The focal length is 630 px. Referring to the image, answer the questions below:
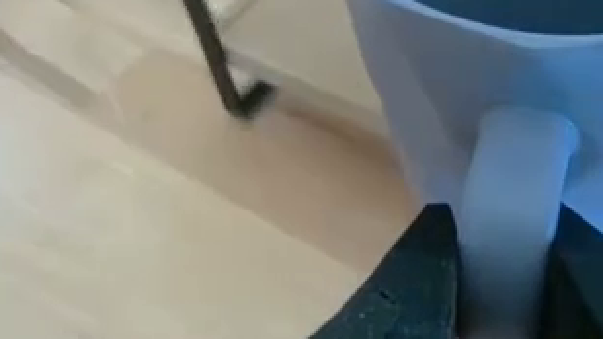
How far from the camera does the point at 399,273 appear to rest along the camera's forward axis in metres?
0.077

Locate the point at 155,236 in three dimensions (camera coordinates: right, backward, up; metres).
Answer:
(-0.054, -0.258, -0.025)

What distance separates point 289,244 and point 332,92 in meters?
0.060

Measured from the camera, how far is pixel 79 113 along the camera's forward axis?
0.298 metres

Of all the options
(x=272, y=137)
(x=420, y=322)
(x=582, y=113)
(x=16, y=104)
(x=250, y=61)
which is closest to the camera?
(x=420, y=322)

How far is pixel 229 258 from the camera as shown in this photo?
247 millimetres

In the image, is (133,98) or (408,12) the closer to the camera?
(408,12)

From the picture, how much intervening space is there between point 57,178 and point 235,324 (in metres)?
0.102

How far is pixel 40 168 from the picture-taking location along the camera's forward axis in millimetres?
285

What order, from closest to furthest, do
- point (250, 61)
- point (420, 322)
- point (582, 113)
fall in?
point (420, 322), point (582, 113), point (250, 61)

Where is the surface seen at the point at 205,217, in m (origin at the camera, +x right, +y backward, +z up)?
(-0.035, -0.259, -0.018)

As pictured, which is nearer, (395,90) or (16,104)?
(395,90)

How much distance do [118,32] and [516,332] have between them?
28.0 centimetres

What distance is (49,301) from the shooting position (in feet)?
0.820

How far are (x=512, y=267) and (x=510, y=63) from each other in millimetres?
30

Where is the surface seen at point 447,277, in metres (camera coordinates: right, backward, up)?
(0.018, -0.075, -0.013)

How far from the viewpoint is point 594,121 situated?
9.5cm

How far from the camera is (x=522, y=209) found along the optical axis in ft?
0.282

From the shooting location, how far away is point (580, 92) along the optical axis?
0.298ft

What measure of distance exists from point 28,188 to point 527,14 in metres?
0.211

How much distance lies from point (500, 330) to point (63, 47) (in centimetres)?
28.6

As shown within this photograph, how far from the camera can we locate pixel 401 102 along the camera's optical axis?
114mm

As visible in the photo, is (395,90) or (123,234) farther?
(123,234)
